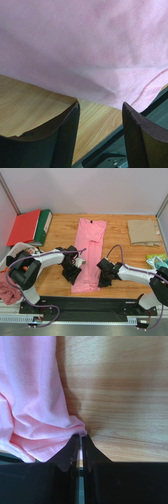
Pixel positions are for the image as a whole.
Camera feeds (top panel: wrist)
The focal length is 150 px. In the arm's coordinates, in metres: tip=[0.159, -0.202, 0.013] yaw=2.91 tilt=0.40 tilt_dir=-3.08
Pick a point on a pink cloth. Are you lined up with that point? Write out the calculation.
Pink cloth: pixel (89, 45)
Where the gripper would land: (98, 101)
Error right in the image ≈ -0.004 m
Error up in the image ≈ 0.062 m
Image right, in the arm's axes = (cos(yaw), sin(yaw)) = (cos(2.91), sin(2.91)) = (-0.973, 0.230)
Image up, in the arm's axes = (-sin(yaw), cos(yaw)) = (-0.230, -0.973)
Move = error right * image right + error up * image up = -0.004 * (-0.973, 0.230) + 0.062 * (-0.230, -0.973) = (-0.010, -0.061) m
Goal = tip + move = (0.159, -0.202) + (-0.010, -0.061) = (0.149, -0.263) m
Distance to move = sqrt((-0.010)^2 + (-0.061)^2) = 0.062 m
Lined up (within 0.02 m)? 0.062 >= 0.02, so no
